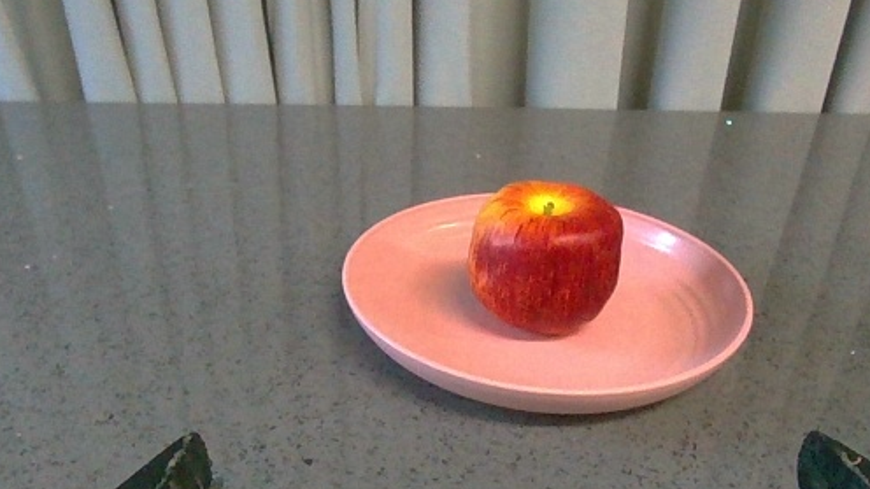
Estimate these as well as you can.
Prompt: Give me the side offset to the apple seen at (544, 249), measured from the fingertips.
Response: Right 1.6 inches.

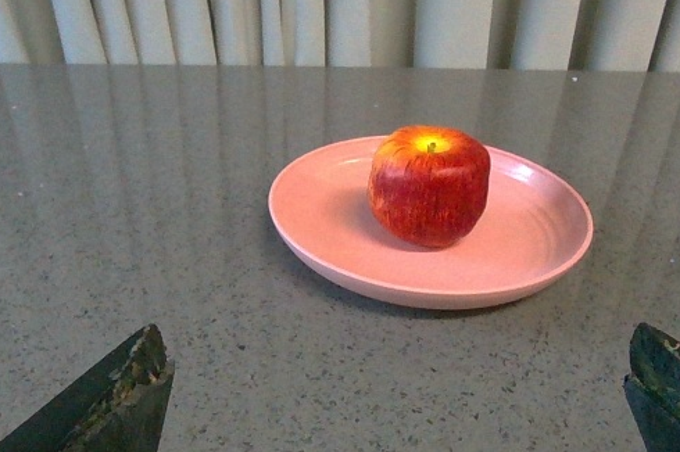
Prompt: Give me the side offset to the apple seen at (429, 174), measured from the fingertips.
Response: Right 1.6 inches.

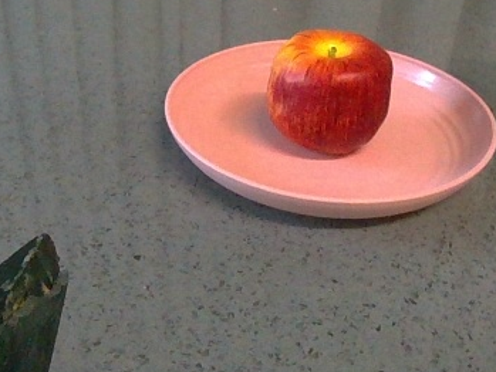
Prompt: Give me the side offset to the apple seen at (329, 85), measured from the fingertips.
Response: Right 1.6 inches.

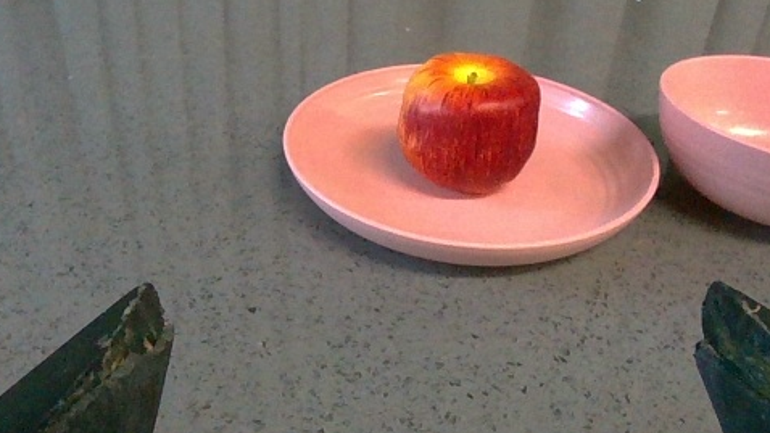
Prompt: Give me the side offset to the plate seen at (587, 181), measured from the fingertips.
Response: Right 4.4 inches.

